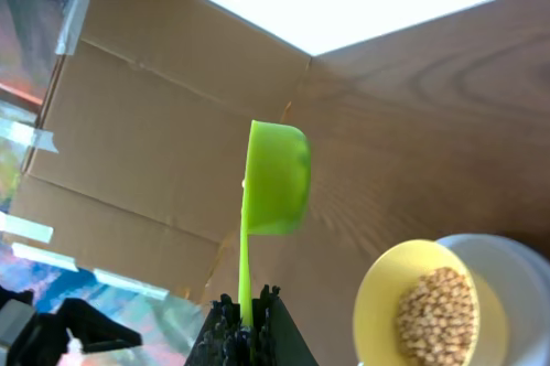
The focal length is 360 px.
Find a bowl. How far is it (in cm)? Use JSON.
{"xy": [418, 257], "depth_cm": 30.5}
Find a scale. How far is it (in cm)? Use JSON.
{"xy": [545, 365], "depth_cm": 22.3}
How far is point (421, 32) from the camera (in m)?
0.548
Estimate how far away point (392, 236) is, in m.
0.440
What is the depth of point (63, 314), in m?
0.357
